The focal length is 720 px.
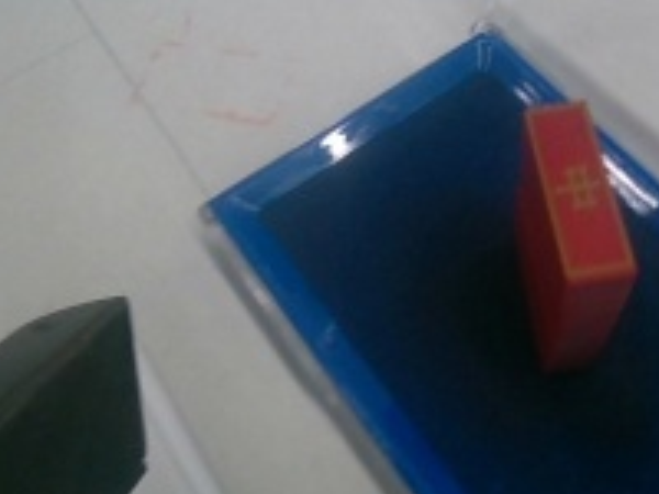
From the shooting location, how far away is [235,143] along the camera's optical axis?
0.197m

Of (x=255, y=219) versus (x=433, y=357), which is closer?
(x=433, y=357)

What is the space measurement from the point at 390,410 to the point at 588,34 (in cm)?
12.1

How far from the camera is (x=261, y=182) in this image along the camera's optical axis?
0.552ft

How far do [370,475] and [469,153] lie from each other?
2.95 inches

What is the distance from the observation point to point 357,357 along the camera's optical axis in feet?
0.474

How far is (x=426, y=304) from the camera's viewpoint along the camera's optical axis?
14.7 centimetres

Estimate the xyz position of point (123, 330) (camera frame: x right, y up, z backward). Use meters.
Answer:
(-0.025, -0.010, -0.090)

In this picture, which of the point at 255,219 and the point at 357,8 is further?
the point at 357,8

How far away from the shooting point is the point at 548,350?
12.7 cm

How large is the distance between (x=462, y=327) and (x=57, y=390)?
0.086m

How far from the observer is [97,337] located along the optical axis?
0.084 metres

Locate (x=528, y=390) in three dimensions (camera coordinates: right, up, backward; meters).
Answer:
(0.039, -0.028, -0.135)

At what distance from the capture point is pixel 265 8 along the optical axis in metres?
0.219

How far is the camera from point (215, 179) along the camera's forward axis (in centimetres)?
19.2

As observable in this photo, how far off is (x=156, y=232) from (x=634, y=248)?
0.379ft

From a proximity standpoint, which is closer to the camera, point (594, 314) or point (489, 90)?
point (594, 314)

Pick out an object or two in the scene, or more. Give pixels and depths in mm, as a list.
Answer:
- shallow rectangular tray (298, 271): 156 mm
- small red block (571, 238): 101 mm
